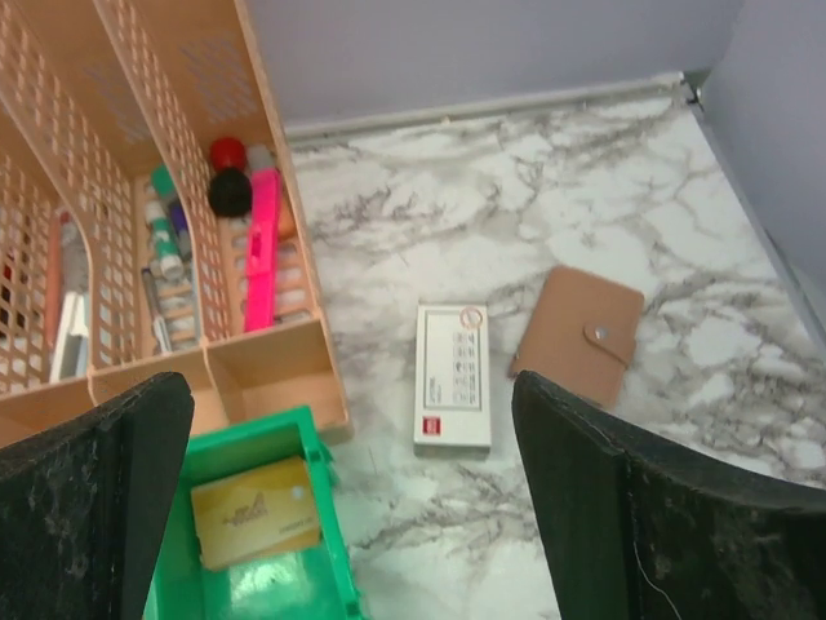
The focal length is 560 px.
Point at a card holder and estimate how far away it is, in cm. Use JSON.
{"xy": [580, 333], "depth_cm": 44.5}
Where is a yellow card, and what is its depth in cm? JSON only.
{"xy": [254, 513], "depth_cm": 40.1}
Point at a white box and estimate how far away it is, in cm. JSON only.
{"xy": [453, 375], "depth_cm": 41.1}
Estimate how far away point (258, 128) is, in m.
0.536
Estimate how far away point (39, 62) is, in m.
0.411
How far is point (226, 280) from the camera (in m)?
0.480
